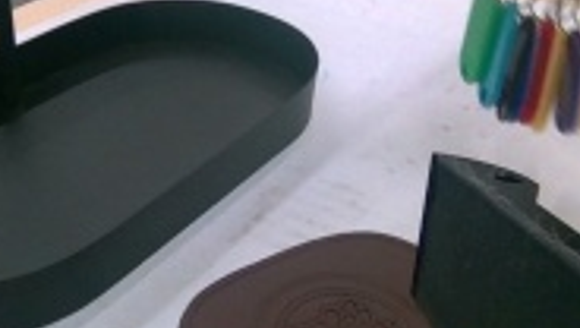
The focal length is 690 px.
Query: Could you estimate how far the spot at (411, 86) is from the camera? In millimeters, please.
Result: 440
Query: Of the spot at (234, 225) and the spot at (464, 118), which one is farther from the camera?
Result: spot at (464, 118)
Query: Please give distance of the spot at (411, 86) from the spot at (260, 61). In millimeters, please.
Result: 92
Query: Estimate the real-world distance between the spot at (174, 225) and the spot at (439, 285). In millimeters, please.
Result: 197
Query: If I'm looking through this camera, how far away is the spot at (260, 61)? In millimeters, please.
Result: 436
